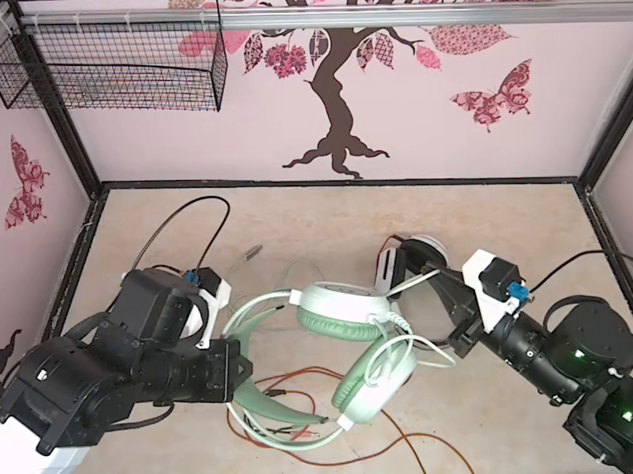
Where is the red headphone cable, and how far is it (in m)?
(405, 440), 0.862 m
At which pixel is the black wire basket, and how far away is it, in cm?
(115, 54), 96.2 cm
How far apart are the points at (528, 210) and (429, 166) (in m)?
0.247
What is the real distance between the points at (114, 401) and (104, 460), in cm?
51.1
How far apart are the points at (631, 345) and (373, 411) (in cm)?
24.7
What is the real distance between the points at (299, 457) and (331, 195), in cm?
58.6
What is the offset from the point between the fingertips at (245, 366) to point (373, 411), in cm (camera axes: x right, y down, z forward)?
14.7, 1.1, -13.0
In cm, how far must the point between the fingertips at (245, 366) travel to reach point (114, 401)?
24.3
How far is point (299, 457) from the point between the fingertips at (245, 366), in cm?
27.7
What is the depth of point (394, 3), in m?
0.948
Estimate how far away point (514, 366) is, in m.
0.562
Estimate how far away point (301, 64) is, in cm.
104.5
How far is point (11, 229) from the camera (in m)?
0.949
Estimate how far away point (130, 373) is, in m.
0.452
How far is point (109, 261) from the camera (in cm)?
109.6
